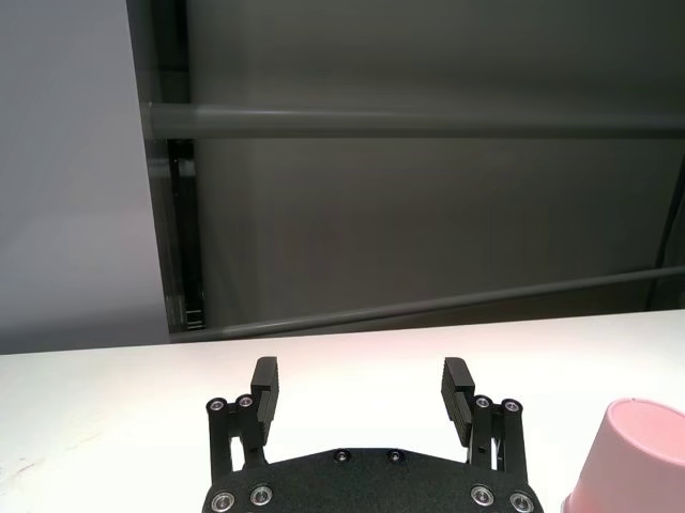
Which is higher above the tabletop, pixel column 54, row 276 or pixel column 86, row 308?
pixel column 54, row 276
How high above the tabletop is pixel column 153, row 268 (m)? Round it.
0.06 m
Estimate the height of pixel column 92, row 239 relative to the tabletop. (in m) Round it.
0.10 m
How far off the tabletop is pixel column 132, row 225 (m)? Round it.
0.11 m
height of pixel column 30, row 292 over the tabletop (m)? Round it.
0.05 m
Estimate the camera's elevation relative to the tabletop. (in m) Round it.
0.25 m
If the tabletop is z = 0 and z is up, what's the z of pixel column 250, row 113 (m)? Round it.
0.23 m
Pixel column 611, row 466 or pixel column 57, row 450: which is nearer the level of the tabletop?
pixel column 57, row 450
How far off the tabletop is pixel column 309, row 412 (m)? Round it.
0.00 m
